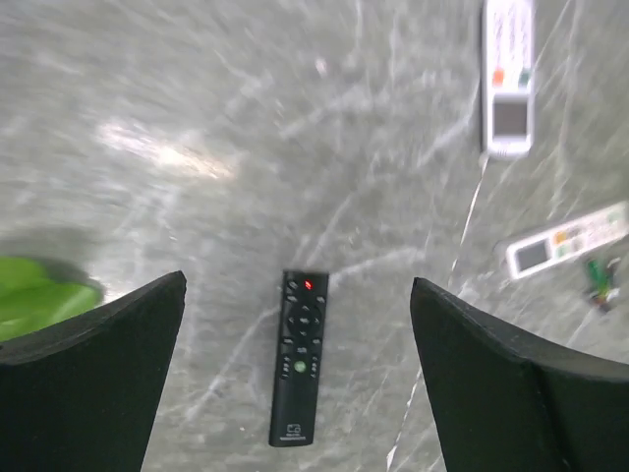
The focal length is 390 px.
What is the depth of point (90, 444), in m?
0.087
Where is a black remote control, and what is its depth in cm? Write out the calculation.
Location: (305, 289)
Edges: (291, 446), (306, 272)
Apparent size = sqrt((306 - 291)**2 + (446 - 272)**2) = 175 px
True size ~ 15.0 cm
Depth = focal length * true size / apparent size = 390 * 15.0 / 175 = 33.4 cm
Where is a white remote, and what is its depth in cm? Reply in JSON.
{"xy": [507, 19], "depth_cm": 33.7}
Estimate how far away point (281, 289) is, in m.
0.328
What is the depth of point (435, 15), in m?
0.343
